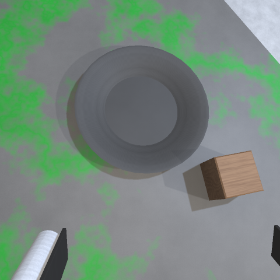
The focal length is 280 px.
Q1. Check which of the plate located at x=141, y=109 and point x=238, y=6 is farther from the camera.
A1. point x=238, y=6

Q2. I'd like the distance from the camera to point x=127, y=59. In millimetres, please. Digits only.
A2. 342

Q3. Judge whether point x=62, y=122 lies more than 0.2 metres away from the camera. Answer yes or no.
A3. yes

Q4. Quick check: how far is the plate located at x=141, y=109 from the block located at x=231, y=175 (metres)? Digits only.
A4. 0.128

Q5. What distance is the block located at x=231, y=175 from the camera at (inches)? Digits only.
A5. 11.5

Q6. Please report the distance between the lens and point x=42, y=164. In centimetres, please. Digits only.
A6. 30.7

